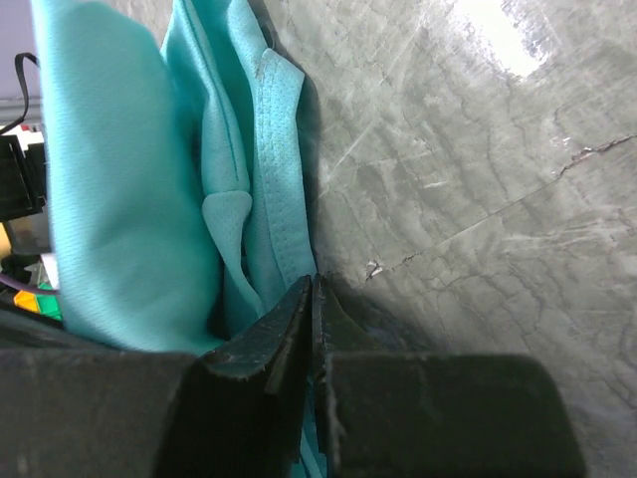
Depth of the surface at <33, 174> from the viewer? I'd estimate 40.3 cm.
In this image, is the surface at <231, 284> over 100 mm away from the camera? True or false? true
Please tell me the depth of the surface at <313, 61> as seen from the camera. It's about 12.2 cm away.
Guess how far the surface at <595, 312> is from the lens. Estimated at 7.6 cm.
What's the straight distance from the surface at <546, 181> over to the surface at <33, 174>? Best guess: 48.0 cm.
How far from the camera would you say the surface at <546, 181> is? About 7.7 cm.
